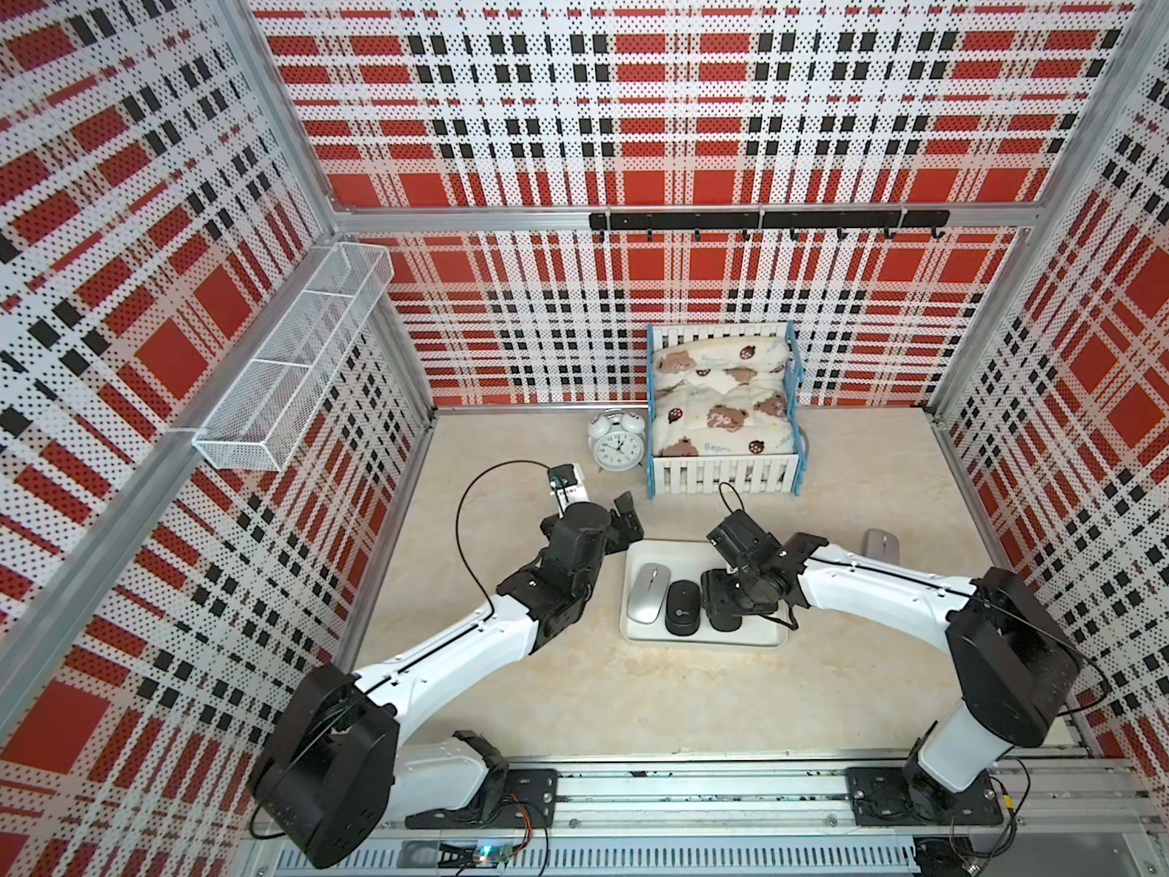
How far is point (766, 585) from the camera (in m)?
0.651
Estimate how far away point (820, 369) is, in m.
1.214
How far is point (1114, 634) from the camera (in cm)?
80.3
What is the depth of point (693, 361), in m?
1.098
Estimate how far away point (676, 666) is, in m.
0.878
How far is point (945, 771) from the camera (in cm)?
61.6
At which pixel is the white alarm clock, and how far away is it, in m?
(618, 439), 1.063 m
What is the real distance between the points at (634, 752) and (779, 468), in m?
0.543
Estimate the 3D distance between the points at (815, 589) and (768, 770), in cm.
34.8
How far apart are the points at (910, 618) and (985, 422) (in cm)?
77.1
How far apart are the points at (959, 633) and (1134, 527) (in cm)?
52.4
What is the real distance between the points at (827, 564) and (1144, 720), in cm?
56.9
